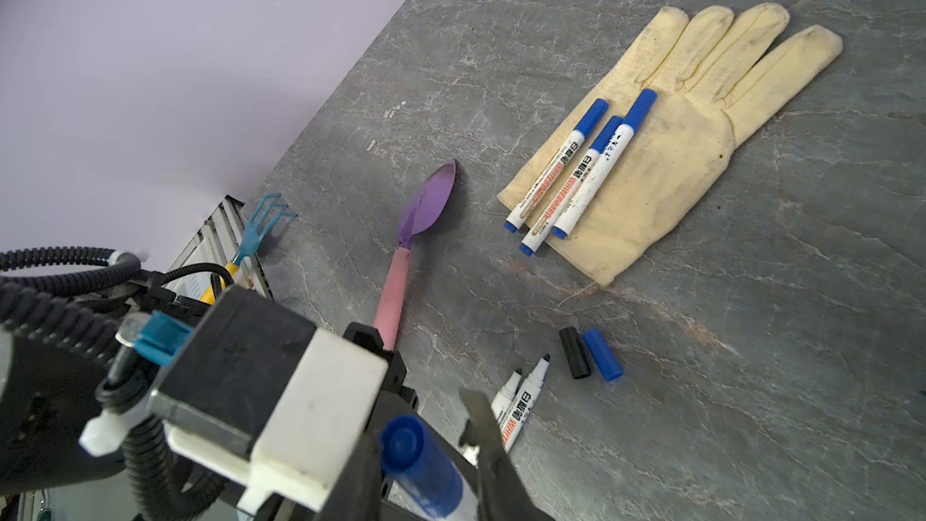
If the glove is the target, which direction of camera turn would worsen the aim, right or left?

Left

If the glove switched sides relative to the gripper, would it end up on the camera's right?

No

